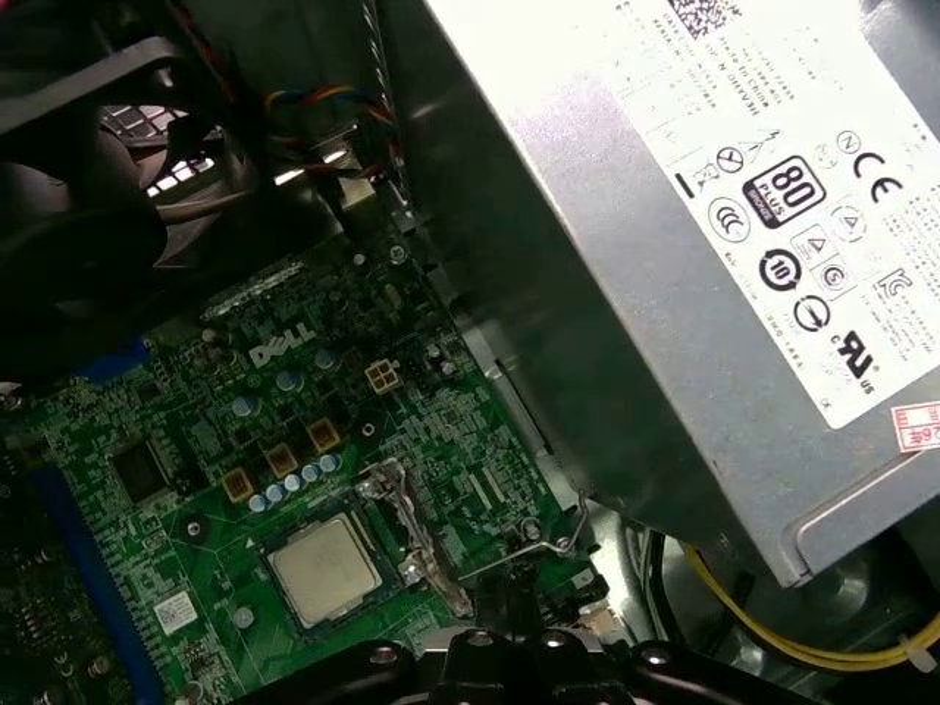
- Quick check: the cpu wider than 2 cm?
- Yes.
- Figure out whether the grey power-supply box or the cpu is nearer the camera.
- The grey power-supply box.
- Report the point-to-point distance between the cpu at pixel [328, 566] and the grey power-supply box at pixel [705, 265]. Measure in centimetres.
- About 17.6 cm.
